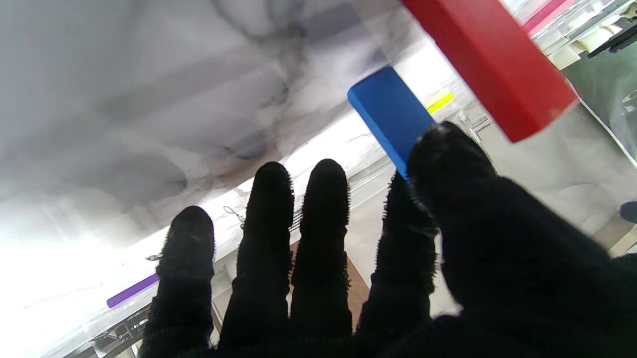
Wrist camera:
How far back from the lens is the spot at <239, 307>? 10.0 centimeters
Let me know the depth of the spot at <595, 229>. 82.8 centimeters
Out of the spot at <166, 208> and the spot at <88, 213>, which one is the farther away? the spot at <166, 208>
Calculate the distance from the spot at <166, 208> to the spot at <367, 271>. 63.2 centimeters
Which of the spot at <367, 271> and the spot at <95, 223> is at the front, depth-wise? the spot at <95, 223>
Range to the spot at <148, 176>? 7.1 centimeters
